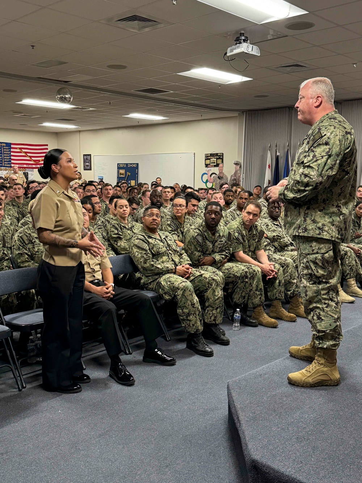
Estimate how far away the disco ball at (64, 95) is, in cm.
775.8
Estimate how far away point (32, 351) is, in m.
3.42
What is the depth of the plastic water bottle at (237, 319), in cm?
439.5
